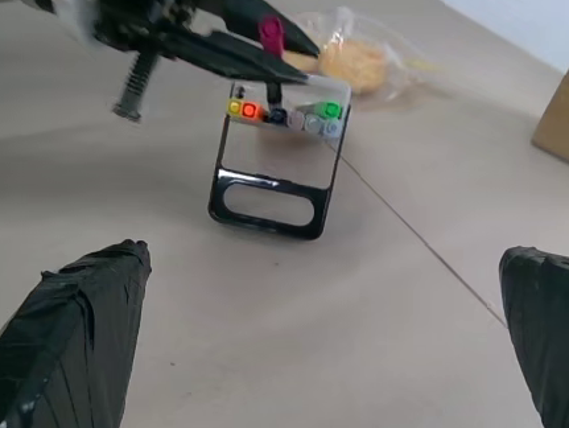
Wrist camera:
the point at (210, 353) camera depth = 270 mm.
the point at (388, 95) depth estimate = 491 mm.
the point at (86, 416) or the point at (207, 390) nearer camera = The point at (86, 416).
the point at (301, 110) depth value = 304 mm.
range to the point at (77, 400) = 66 mm.
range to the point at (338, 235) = 350 mm.
